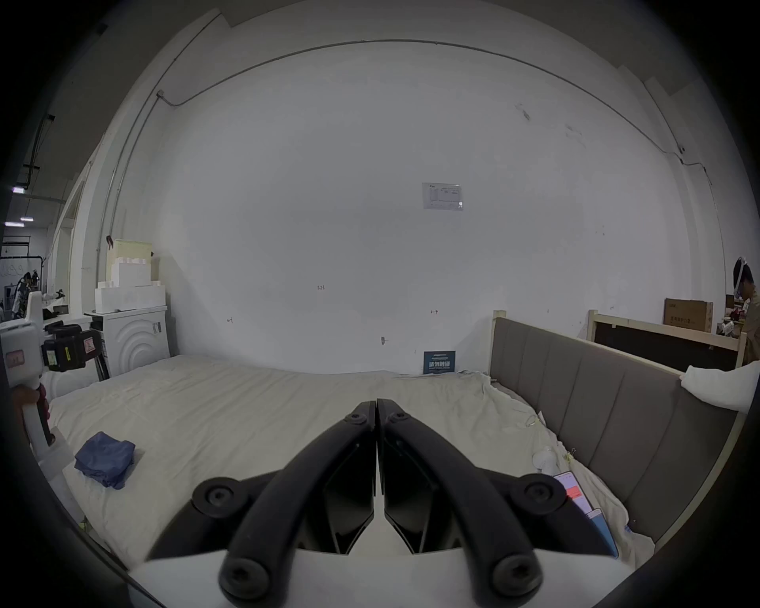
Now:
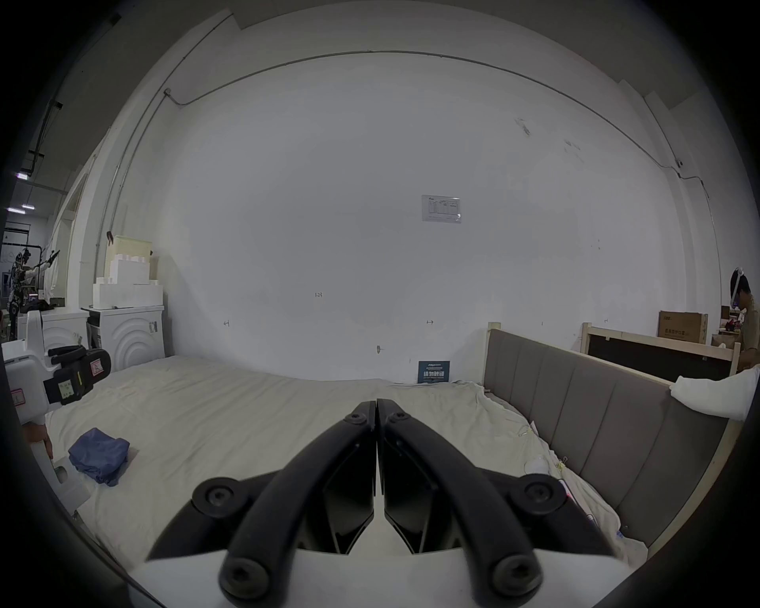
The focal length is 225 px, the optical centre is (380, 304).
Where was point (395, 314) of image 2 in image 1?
[398, 305]
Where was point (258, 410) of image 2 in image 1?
[263, 406]
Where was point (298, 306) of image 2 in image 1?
[300, 300]
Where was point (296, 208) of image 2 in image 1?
[295, 201]
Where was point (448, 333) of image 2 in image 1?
[453, 322]
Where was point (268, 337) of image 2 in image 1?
[272, 332]
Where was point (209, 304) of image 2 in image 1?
[211, 302]
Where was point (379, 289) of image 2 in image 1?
[382, 280]
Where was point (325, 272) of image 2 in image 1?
[326, 264]
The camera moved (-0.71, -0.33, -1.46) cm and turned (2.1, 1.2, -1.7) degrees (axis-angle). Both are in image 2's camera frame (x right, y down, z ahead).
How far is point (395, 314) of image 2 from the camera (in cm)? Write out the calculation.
In image 1: (398, 305)
Lens distortion: small
With the camera's turn undone = (398, 305) rotated by (-2.1, -1.2, 1.7) degrees = (393, 314)
Disparity in x = 393 - 395 = -2 px, too small to triangulate
Depth by eye ~ 119.2 cm
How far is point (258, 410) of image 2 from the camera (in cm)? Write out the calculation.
In image 1: (263, 406)
Lens distortion: too large to triangulate
Depth by eye ~ 72.0 cm
